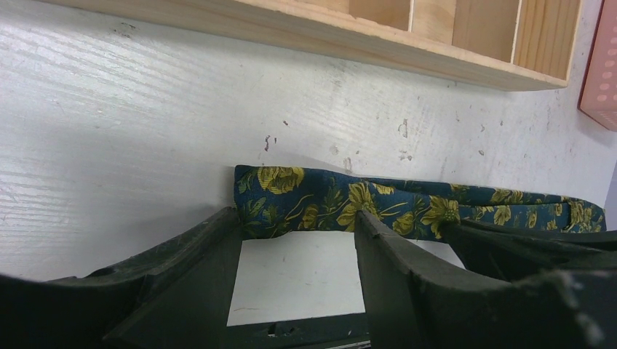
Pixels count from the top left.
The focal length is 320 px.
From the viewpoint of this photo, the spot at column 433, row 200 is 9.6 inches away.
The depth of the spot at column 138, row 43 minus the depth of the spot at column 178, row 281 comes out to 2.2 inches.
Between the spot at column 454, row 153 and the spot at column 358, row 166, the one more in the foreground is the spot at column 358, row 166.
The depth of the spot at column 424, row 129 is 9.9 inches.
In camera coordinates, the spot at column 503, row 230 has a depth of 8.9 inches.
